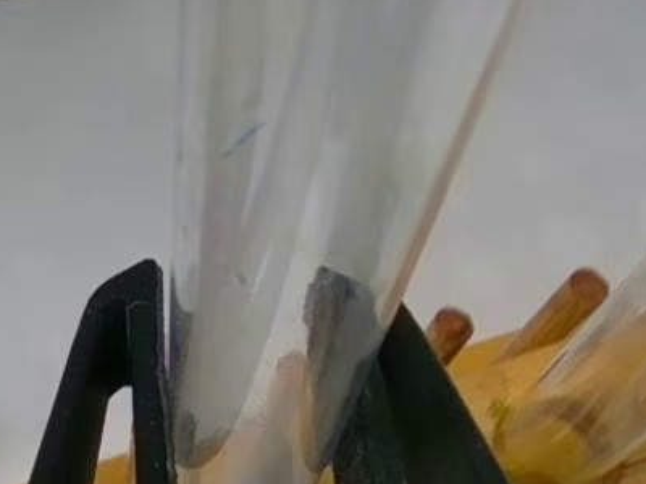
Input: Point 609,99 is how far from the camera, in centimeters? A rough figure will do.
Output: 34 cm
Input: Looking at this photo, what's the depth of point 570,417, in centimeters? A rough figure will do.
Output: 16 cm
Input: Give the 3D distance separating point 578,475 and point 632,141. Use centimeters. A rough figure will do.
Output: 18 cm
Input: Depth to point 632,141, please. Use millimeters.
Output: 331 mm
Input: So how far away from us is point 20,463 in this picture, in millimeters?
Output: 245 mm
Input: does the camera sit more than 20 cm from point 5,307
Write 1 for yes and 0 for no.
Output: 1
